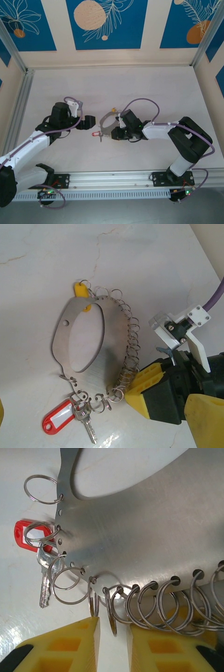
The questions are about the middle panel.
| finger alignment to the red-tagged key located at column 63, row 420 | 0.034 m left; 0.110 m down |
| the red-tagged key located at column 63, row 420 forward offset from the fingertips along the approach axis | 0.080 m |
